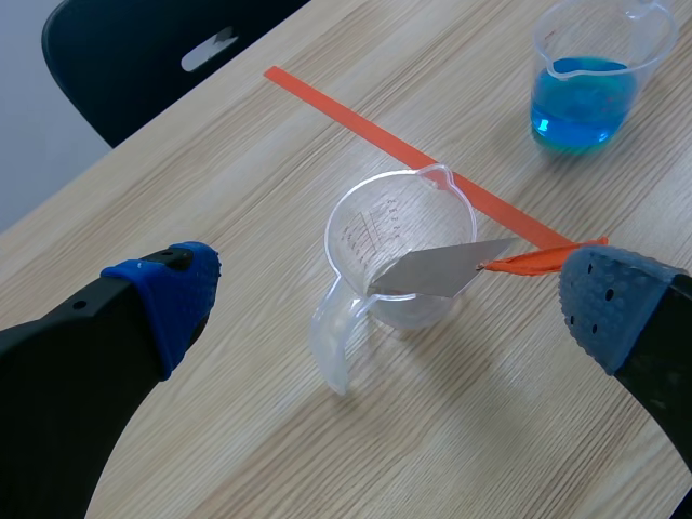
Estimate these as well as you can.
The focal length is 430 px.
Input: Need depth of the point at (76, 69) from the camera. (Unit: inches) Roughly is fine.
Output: 22 in
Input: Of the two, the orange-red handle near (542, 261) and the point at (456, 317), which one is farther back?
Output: the point at (456, 317)
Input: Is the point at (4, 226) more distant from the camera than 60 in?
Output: nope
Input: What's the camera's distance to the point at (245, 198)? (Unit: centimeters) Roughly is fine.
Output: 42 cm
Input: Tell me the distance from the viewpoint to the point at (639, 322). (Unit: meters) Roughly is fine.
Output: 0.09 m
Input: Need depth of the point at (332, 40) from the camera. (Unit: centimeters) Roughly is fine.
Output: 52 cm
